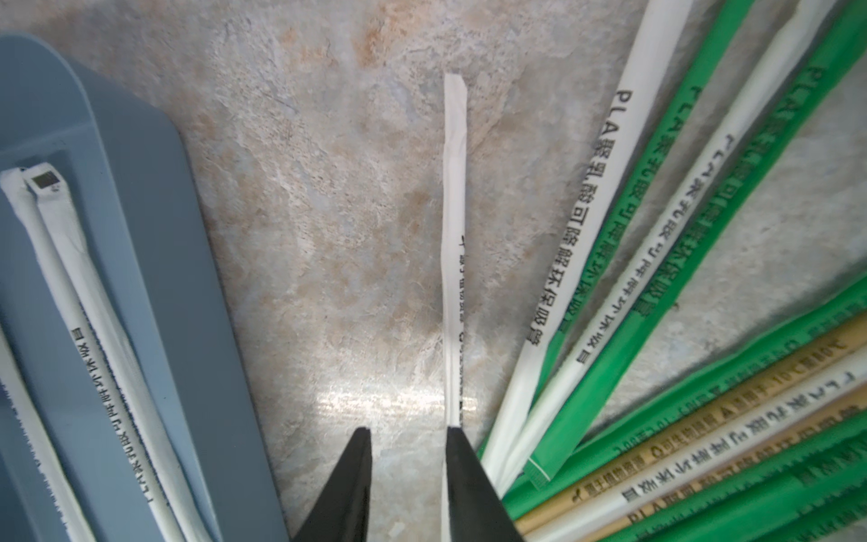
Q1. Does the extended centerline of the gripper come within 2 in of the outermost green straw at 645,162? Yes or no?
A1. no

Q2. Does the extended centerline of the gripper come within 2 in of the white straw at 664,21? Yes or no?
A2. no

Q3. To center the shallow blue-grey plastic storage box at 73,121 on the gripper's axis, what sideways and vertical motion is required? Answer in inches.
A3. To center the shallow blue-grey plastic storage box at 73,121 on the tool axis, the gripper moves 6.1 in to the left and 3.3 in up.

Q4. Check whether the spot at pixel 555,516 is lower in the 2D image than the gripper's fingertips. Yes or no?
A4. Yes.

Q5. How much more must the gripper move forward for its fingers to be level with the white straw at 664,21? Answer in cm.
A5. About 6.4 cm.

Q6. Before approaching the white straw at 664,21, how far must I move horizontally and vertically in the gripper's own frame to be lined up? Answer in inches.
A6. In the gripper frame, pointing the fingers straight at the white straw at 664,21 calls for a shift of 3.2 in to the right and 4.4 in up.

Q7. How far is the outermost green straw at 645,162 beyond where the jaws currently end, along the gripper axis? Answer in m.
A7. Roughly 0.051 m ahead of the tips.

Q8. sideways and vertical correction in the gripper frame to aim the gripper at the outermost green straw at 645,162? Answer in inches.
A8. Aligning the claw with the outermost green straw at 645,162 in the gripper frame takes 3.1 in to the right and 2.8 in up.

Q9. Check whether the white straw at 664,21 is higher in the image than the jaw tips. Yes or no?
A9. Yes.

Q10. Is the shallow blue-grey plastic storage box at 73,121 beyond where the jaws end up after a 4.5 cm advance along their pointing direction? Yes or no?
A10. yes

